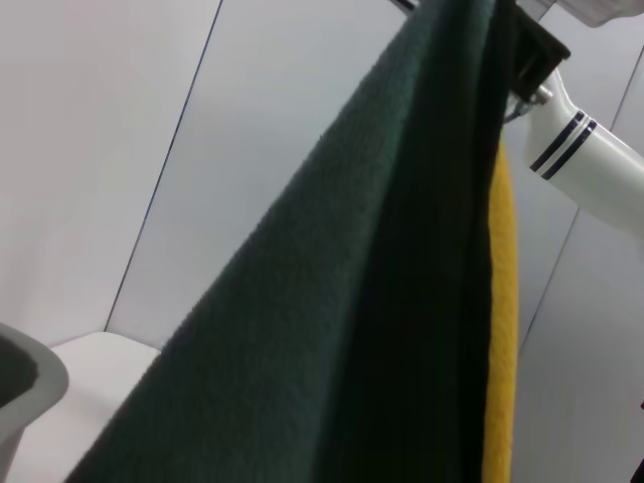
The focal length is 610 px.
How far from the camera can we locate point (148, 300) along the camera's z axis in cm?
86.9

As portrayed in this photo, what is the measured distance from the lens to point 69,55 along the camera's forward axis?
0.575 meters

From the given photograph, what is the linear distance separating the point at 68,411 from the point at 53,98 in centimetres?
29.8

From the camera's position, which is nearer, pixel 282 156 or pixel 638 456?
pixel 282 156

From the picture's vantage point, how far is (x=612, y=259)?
134.0 centimetres

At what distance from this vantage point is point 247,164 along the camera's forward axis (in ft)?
2.776

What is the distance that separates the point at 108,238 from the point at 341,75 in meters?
0.374

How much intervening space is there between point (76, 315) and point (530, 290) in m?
0.965

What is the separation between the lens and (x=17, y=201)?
0.575 meters

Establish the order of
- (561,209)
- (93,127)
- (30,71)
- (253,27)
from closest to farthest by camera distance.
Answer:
(30,71) < (93,127) < (253,27) < (561,209)

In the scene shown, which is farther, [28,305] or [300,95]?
[300,95]

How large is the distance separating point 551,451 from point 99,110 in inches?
47.51

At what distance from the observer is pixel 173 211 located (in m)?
0.856

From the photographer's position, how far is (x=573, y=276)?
1347mm

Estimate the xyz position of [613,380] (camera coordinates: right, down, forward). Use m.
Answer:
(0.653, 0.300, 1.359)

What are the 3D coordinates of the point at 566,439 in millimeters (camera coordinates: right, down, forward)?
(556, 433, 1374)

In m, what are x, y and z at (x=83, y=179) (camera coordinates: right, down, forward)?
(-0.254, -0.071, 0.675)

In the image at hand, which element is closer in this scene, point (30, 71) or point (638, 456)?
point (30, 71)

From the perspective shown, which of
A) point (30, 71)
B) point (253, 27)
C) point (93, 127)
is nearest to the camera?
point (30, 71)

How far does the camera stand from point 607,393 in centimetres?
136.2

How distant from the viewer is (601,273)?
4.407 ft

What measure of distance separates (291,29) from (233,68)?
0.307 feet

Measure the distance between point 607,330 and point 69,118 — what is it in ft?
3.912
